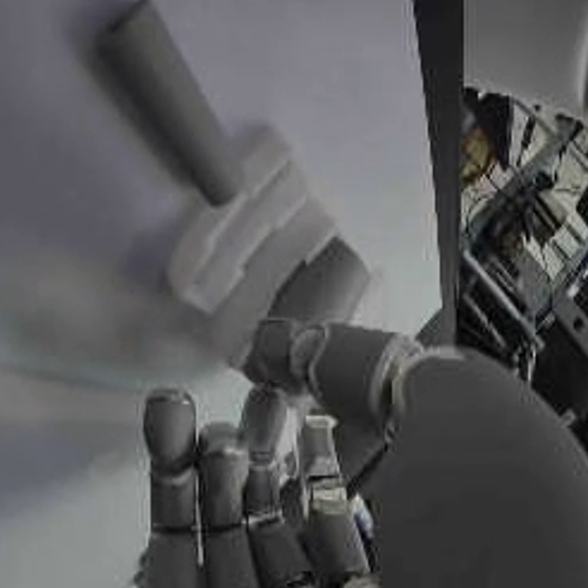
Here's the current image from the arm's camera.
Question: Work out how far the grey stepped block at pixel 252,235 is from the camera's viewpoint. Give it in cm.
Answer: 12.4 centimetres

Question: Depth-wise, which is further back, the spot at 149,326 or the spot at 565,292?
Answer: the spot at 565,292

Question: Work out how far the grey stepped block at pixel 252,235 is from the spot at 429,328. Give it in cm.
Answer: 28.4 centimetres

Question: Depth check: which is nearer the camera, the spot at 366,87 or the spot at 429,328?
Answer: the spot at 366,87

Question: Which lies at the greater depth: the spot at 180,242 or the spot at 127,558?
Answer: the spot at 127,558

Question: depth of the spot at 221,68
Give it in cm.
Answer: 9.0 centimetres

